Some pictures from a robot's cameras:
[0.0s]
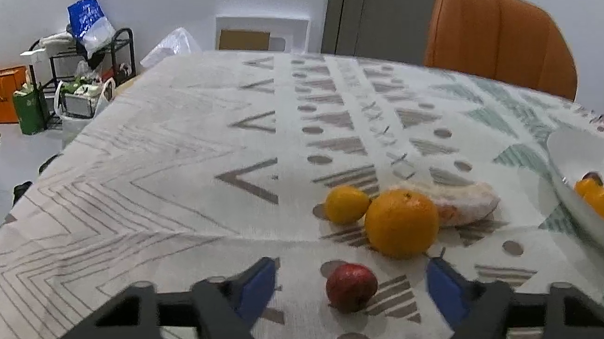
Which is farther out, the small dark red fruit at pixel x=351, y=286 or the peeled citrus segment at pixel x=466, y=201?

The peeled citrus segment

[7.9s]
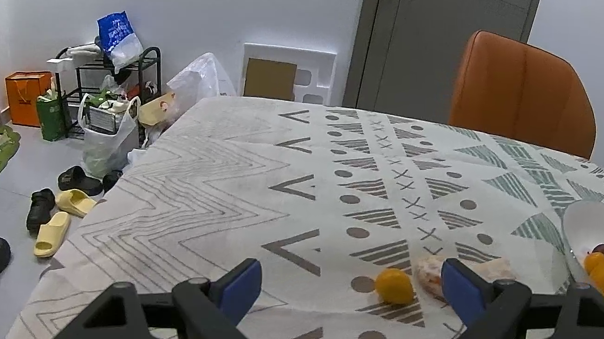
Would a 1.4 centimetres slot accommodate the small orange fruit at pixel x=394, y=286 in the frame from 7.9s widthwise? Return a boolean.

False

